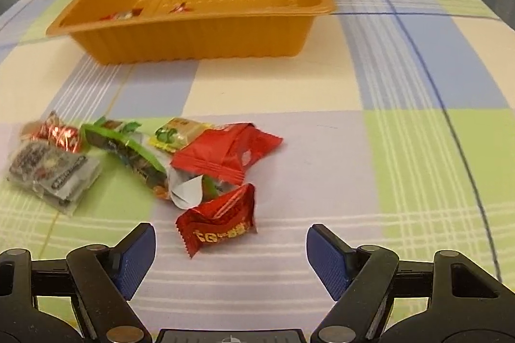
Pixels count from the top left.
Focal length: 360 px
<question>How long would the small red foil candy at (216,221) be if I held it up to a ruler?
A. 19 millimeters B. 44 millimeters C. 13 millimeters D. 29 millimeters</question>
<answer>B</answer>
